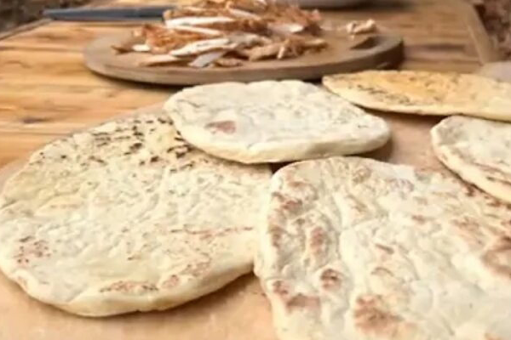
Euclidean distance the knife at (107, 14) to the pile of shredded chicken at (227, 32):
26 cm
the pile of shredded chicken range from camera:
119 cm
